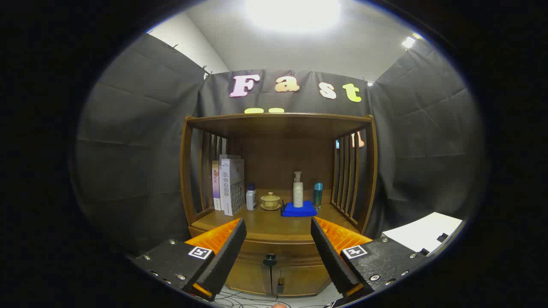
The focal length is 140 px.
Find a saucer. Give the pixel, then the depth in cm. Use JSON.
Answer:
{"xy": [271, 209], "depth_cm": 55.0}

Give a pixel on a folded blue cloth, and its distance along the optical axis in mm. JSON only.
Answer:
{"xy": [299, 209], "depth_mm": 523}

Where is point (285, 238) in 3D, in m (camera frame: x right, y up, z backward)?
(0.021, -0.258, -0.341)

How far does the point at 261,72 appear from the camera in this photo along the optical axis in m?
1.18

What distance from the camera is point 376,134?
3.444 feet

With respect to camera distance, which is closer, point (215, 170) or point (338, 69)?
point (215, 170)

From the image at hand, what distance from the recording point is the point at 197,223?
37.3 centimetres

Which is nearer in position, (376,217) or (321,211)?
(321,211)

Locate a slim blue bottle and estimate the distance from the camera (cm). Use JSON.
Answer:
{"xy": [318, 194], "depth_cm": 56.3}

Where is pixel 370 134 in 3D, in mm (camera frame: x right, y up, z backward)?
(257, 79, -327)

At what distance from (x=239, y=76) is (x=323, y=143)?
3.846 feet

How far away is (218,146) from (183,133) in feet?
0.78

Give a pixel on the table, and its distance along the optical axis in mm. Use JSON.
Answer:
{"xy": [265, 224], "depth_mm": 429}

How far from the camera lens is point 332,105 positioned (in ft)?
3.77

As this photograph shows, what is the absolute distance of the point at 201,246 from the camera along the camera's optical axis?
7.3 cm

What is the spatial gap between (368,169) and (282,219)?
35.2 centimetres

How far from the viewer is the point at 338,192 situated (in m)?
0.55

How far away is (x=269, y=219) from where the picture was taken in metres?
0.47

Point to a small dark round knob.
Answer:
(270, 259)

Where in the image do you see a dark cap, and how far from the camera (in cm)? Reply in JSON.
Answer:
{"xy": [251, 187], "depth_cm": 55.2}

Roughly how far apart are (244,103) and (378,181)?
140.1 centimetres

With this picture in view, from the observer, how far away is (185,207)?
0.34m

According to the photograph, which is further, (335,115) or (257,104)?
(257,104)
